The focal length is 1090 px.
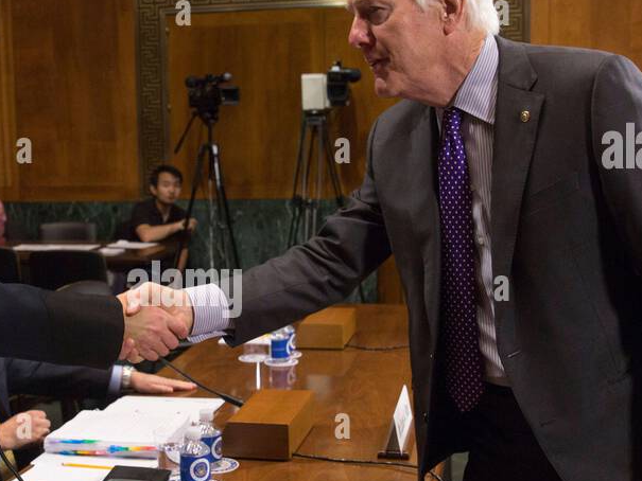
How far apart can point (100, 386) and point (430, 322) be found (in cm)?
132

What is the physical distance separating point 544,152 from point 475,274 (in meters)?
0.23

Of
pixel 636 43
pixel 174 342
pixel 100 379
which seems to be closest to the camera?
pixel 174 342

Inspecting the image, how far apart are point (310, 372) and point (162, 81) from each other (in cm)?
467

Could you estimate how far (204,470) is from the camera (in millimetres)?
2022

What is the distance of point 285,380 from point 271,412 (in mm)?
619

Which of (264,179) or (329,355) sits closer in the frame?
(329,355)

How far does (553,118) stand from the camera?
1.73 meters

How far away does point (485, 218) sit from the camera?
180cm

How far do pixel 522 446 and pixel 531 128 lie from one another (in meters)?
0.50

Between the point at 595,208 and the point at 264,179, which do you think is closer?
the point at 595,208

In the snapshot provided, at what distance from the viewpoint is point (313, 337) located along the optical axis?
3.45 metres

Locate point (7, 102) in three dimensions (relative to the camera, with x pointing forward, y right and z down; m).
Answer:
(7.57, -2.20, -0.98)

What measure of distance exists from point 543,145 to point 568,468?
0.49 metres

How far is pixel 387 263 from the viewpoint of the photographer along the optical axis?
701 cm

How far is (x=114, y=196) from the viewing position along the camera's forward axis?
7.51m

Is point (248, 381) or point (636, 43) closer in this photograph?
point (248, 381)

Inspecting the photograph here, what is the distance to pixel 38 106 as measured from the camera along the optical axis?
753 centimetres

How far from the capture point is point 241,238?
732 centimetres

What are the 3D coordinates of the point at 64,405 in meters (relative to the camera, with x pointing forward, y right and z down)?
(3.97, -0.96, 0.62)

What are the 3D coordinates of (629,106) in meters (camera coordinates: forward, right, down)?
(1.67, 0.44, -0.19)

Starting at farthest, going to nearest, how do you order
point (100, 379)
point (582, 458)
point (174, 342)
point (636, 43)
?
point (636, 43) → point (100, 379) → point (174, 342) → point (582, 458)

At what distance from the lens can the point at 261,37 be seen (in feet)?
23.7
